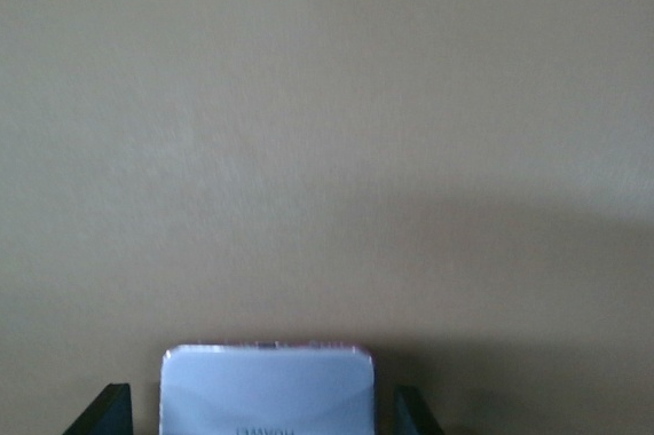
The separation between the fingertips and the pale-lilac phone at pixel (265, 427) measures 0.017 m.
